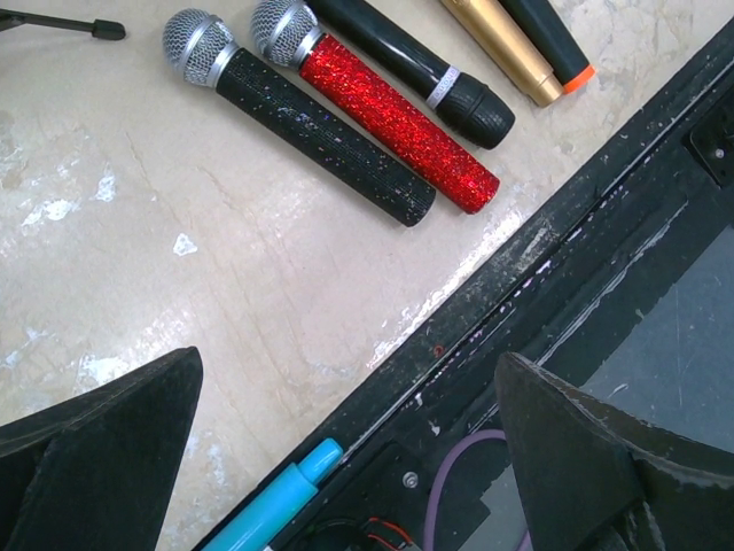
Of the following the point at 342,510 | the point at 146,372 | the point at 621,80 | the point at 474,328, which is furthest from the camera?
the point at 621,80

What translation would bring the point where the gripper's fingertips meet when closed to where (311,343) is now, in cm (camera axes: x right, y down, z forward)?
(-4.0, 3.1, 26.0)

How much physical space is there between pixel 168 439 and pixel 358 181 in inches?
11.52

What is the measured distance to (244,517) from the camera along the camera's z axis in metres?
0.389

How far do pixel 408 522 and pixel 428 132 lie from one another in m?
0.327

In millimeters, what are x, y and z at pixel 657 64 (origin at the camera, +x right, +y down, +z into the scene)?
(294, -213, 493)

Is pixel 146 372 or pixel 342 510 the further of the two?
pixel 342 510

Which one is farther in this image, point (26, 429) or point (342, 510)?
point (342, 510)

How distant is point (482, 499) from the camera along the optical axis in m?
0.437

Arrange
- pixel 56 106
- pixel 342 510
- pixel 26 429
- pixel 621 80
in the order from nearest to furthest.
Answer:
pixel 26 429
pixel 56 106
pixel 342 510
pixel 621 80

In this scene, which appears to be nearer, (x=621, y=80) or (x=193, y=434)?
(x=193, y=434)

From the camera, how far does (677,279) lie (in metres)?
0.488

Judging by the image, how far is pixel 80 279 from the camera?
36.8cm

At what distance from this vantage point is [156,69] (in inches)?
14.97

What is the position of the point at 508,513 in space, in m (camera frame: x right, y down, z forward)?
(0.128, 0.214, 0.441)

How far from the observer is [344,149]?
37.9 centimetres

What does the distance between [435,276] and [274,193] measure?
154 mm

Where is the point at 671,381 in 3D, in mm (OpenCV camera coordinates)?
(303, 106, 485)

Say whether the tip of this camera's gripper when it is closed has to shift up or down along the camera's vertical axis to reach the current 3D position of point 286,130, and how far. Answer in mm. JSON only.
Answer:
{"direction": "up", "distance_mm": 134}

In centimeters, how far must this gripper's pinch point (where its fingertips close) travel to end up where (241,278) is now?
26.5

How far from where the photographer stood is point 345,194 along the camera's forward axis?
416 millimetres

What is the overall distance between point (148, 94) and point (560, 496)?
0.393 meters

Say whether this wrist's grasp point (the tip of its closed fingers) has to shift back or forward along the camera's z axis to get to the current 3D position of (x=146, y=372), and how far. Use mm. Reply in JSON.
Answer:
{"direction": "back", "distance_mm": 31}

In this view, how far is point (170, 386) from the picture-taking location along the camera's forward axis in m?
0.123

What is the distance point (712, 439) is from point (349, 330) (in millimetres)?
397

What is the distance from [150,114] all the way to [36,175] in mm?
93

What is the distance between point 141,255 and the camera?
378 millimetres
